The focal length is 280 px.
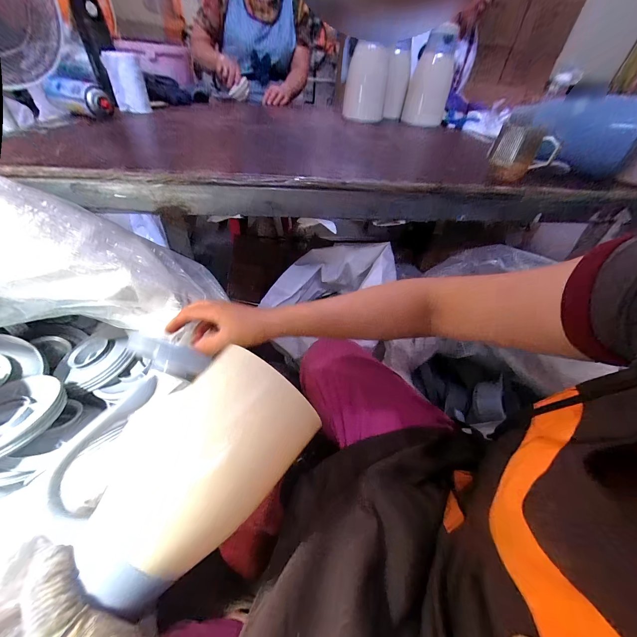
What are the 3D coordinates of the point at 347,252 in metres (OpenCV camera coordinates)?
(0.070, -0.161, 0.678)

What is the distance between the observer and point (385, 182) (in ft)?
1.529

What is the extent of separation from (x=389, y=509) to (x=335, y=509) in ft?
0.231

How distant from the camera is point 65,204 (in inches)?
15.77

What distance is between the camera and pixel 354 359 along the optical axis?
0.474 m

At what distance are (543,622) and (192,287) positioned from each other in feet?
1.632

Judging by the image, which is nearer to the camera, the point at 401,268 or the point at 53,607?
the point at 53,607

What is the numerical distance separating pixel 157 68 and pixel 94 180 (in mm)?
781

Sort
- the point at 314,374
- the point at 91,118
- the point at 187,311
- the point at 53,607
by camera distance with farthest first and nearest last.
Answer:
the point at 91,118
the point at 314,374
the point at 187,311
the point at 53,607

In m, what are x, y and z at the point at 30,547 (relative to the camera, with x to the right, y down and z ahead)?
(-0.261, 0.207, 0.252)

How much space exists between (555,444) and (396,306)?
202 millimetres

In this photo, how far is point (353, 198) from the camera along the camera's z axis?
18.72 inches

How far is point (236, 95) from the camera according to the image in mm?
1064

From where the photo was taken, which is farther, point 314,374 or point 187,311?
point 314,374

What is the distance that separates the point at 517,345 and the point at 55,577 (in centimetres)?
44.1

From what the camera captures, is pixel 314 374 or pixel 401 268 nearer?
pixel 314 374

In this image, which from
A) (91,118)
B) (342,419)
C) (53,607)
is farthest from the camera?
(91,118)

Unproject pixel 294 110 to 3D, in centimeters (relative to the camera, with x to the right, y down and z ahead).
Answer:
(-8.1, -71.5, 95.3)

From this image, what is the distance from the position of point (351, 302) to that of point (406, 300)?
0.071 m

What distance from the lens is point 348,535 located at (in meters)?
0.325

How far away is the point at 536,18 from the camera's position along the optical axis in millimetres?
1195

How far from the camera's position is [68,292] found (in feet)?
1.228

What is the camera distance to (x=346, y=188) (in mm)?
462
